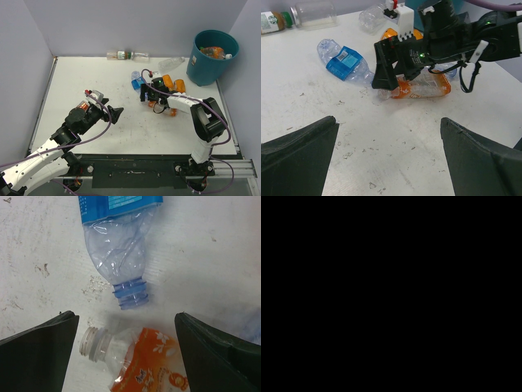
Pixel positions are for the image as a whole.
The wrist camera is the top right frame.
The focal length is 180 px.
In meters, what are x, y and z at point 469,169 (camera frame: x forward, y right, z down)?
(0.089, 0.040, 0.037)

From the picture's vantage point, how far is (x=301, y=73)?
47.2 centimetres

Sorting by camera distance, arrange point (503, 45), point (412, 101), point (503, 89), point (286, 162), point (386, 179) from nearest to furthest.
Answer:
1. point (286, 162)
2. point (503, 45)
3. point (386, 179)
4. point (412, 101)
5. point (503, 89)

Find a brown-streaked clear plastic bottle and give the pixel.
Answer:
[264,22]

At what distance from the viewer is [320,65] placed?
0.501 metres

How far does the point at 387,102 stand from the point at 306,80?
218 mm

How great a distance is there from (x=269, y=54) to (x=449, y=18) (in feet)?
1.577

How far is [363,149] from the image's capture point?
384 millimetres

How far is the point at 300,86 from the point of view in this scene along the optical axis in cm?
44.8

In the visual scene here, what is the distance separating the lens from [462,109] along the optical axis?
19.79 inches

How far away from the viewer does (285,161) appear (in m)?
0.080

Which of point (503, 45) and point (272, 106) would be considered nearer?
point (503, 45)

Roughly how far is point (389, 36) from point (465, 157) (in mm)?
504

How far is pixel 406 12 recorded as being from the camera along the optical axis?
34.5cm

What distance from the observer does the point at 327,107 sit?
42.8cm

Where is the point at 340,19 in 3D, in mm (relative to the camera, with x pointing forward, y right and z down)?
(643, -184, -283)

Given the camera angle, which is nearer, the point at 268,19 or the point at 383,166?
the point at 383,166

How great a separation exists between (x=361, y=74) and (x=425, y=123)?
0.706ft
